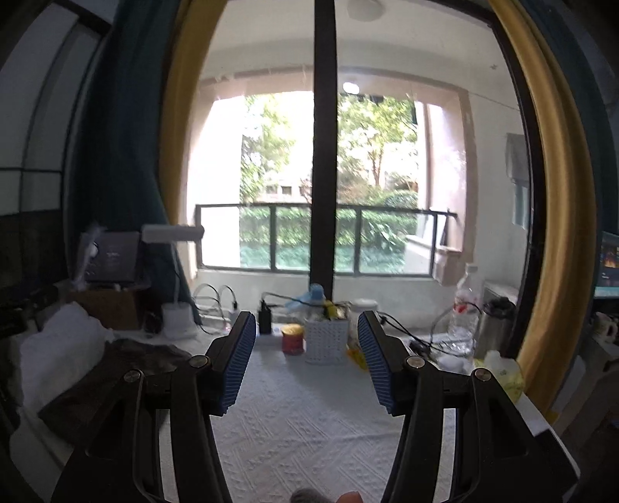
What is the distance between the surface at (370, 343) and the surface at (488, 347), measured point to point (mm)? Answer in a sentence.
The 3D distance between the surface at (370, 343) and the surface at (488, 347) comes to 472 mm.

What's the distance to the surface at (274, 451) from the camera position (mm)? Answer in a sentence.
Seen from the camera, the surface at (274, 451) lies at a depth of 268 mm.

Next: depth of the surface at (350, 444) minus depth of the surface at (370, 343). Measure in mm. Answer in a sentence.
The surface at (350, 444) is farther from the camera than the surface at (370, 343) by 182 mm.

